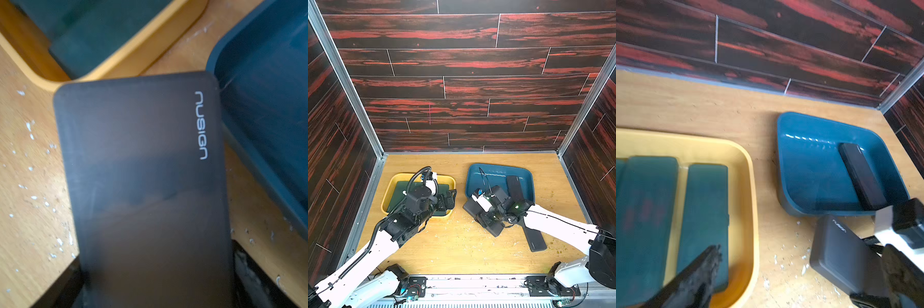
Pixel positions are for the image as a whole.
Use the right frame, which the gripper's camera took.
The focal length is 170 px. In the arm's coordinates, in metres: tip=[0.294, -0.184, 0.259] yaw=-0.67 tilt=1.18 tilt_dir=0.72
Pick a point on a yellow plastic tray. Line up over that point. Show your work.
Yellow plastic tray: pixel (752, 191)
Where the gripper would land: (736, 284)
Offset right in the image ≈ -0.005 m, ignoring height (the point only appears right of the landing spot because of the viewpoint)
Offset up in the image ≈ 0.117 m
Image right, in the arm's axes = (cos(yaw), sin(yaw)) = (cos(-0.67), sin(-0.67)) = (0.784, -0.621)
Image up, in the arm's axes = (-sin(yaw), cos(yaw)) = (0.621, 0.784)
Move = offset right × image right + offset up × image up = -0.005 × (0.784, -0.621) + 0.117 × (0.621, 0.784) = (0.069, 0.095) m
Target = tip + move = (0.294, -0.184) + (0.069, 0.095) = (0.363, -0.089) m
Distance to move = √(0.069² + 0.095²) = 0.117 m
Lined up already (within 0.02 m)? 0.117 ≥ 0.02, so no
